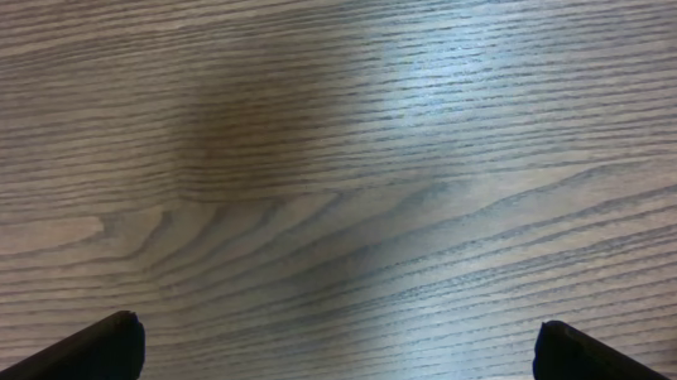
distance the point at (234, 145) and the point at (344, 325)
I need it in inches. 4.6 in
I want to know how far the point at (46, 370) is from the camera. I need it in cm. 6.6 cm
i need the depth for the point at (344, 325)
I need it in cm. 23.1 cm
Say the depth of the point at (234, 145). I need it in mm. 210 mm
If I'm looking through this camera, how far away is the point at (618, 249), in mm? 212 mm
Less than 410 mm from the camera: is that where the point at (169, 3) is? yep
